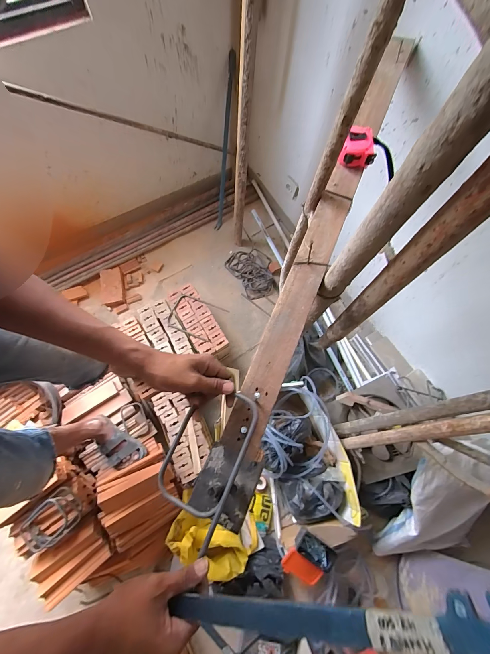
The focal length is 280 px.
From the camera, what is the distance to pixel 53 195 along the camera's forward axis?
1262 millimetres

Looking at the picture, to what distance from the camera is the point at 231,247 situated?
5.346ft

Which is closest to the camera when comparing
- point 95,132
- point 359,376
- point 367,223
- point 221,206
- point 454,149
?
point 454,149

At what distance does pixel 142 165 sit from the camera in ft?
4.380

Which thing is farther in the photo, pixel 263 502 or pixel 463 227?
pixel 263 502

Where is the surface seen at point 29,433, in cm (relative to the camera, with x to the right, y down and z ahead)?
(-53.7, 26.4, 70.2)

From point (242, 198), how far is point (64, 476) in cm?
129.5

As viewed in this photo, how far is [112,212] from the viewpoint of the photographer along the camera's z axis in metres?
1.506

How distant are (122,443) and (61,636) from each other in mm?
826

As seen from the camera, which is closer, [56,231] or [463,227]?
[463,227]

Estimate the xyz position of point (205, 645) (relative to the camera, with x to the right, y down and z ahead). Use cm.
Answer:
(-15.0, 120.9, 107.2)

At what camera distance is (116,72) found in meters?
1.001

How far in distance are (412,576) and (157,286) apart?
167.2cm

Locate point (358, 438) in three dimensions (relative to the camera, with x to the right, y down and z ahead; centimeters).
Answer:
(41.5, 40.6, 103.2)

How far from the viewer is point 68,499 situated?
2.898 feet

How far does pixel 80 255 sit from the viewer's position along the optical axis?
1490 mm

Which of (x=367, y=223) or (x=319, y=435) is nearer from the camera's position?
(x=367, y=223)

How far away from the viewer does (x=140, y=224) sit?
157.1cm

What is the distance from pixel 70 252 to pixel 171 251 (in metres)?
0.513

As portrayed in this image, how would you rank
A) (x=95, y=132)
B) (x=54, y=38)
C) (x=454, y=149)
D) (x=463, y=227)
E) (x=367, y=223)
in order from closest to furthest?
1. (x=454, y=149)
2. (x=463, y=227)
3. (x=367, y=223)
4. (x=54, y=38)
5. (x=95, y=132)

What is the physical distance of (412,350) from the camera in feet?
4.041

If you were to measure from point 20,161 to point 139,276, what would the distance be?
25.45 inches

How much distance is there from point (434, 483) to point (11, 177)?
1.948 m
